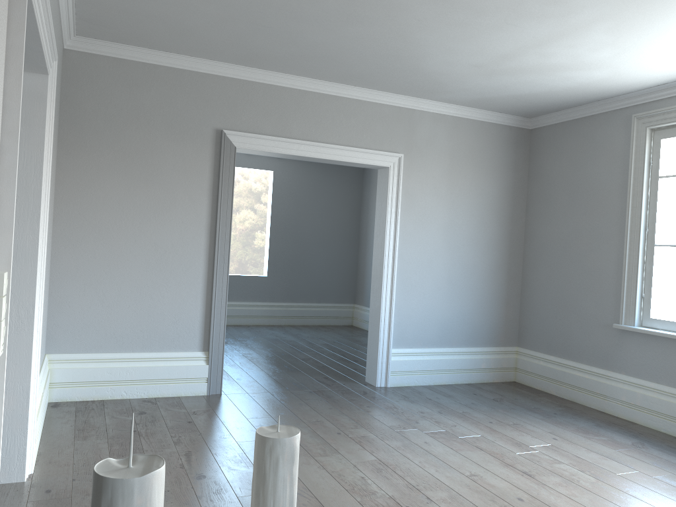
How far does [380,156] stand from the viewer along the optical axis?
544 cm

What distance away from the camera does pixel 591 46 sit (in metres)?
3.94

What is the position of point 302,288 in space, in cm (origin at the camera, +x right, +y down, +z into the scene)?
(-58, 63, 948)

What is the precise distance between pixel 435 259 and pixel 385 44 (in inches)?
90.7

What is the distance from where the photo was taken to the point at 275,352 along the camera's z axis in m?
6.91

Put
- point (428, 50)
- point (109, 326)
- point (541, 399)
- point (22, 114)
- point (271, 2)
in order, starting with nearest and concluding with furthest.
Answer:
1. point (22, 114)
2. point (271, 2)
3. point (428, 50)
4. point (109, 326)
5. point (541, 399)

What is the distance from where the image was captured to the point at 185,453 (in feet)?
11.5

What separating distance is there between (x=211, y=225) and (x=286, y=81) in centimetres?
140

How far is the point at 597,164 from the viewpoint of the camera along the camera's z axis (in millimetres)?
5331

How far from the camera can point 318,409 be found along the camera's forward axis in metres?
4.61

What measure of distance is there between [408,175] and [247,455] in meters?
3.09

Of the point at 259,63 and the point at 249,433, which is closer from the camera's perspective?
the point at 249,433

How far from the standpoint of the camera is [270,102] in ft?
16.5

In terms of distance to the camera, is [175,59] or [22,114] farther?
[175,59]

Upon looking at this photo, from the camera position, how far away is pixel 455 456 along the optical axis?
12.2 ft

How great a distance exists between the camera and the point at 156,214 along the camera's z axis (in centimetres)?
468

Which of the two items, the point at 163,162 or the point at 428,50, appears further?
the point at 163,162

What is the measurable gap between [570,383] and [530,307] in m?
0.89

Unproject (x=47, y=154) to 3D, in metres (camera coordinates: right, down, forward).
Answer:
(-1.51, -0.49, 3.05)

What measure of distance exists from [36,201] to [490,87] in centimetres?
370

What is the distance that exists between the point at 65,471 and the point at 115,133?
2540 millimetres

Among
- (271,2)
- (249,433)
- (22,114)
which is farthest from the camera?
(249,433)

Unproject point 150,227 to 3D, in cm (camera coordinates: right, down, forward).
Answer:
(-149, -18, 467)
